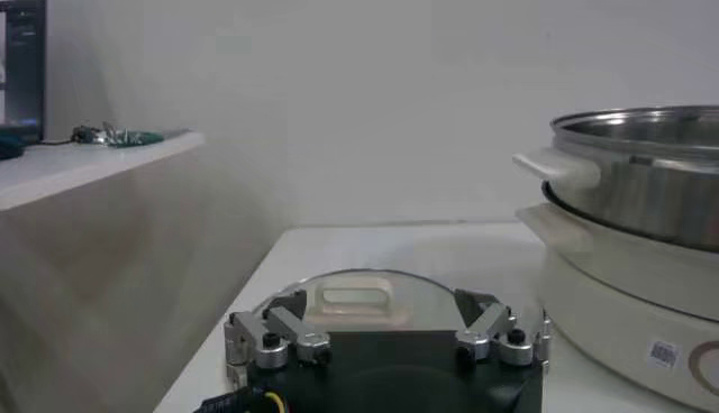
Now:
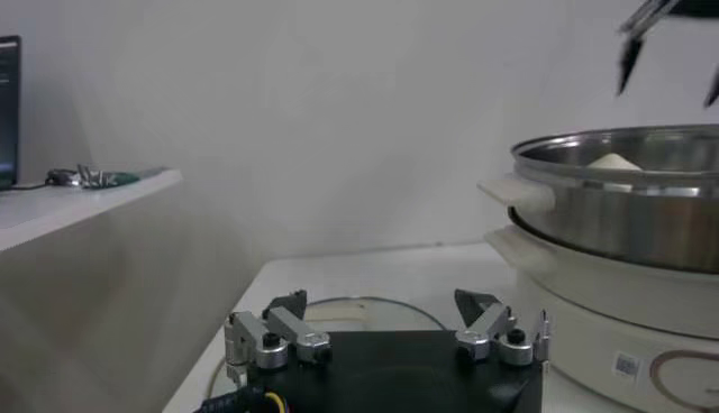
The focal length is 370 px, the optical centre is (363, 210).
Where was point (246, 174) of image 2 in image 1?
[268, 140]
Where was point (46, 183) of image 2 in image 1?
[72, 139]
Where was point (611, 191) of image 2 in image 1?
[662, 167]
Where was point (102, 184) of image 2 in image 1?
[127, 142]
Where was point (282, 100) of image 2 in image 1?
[308, 64]
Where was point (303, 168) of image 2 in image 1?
[327, 137]
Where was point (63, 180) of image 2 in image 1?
[89, 137]
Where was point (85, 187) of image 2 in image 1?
[111, 145]
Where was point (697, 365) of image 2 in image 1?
out of view
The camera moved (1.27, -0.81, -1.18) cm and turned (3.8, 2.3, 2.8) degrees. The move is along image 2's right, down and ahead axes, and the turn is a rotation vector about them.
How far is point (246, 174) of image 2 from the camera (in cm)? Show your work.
Match in image 1: (268, 140)
Lens distortion: small
Without the rotation = (268, 140) rotated by (-3.8, -2.3, -2.8) degrees = (250, 170)
Disparity in x = 250 − 246 = 4 px, too small to triangulate
Estimated depth ≈ 71.2 cm
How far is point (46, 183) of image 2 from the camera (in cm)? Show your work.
Match in image 1: (72, 139)
Lens distortion: small
Without the rotation = (72, 139) rotated by (-3.8, -2.3, -2.8) degrees = (47, 177)
Disparity in y = 177 − 183 = -6 px, too small to triangulate
Estimated depth ≈ 55.2 cm
